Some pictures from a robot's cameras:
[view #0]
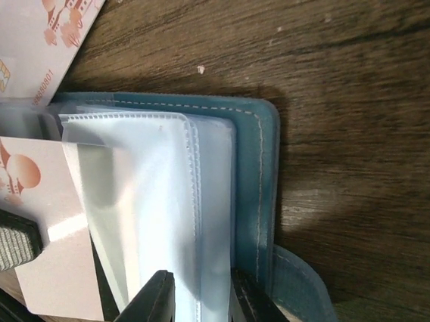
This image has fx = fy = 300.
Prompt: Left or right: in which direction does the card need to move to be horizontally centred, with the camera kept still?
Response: right

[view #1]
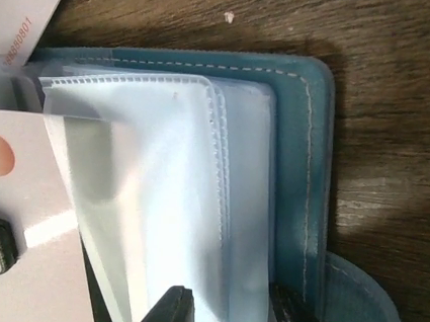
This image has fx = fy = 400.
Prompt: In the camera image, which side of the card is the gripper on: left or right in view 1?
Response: right

